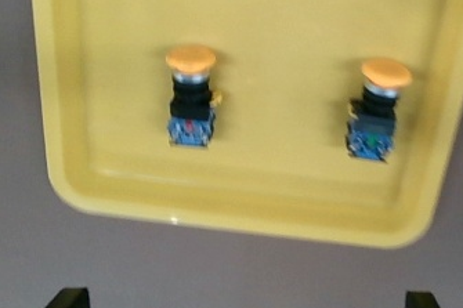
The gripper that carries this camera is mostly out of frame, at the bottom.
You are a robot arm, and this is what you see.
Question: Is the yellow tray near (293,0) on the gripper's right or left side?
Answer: right

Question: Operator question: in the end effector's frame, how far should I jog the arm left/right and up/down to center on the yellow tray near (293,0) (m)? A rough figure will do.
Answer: right: 0.02 m and up: 0.11 m

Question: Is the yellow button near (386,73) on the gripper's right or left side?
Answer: right

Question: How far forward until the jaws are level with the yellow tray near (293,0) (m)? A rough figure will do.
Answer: about 0.27 m

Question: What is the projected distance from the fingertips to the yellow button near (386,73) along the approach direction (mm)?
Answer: about 256 mm

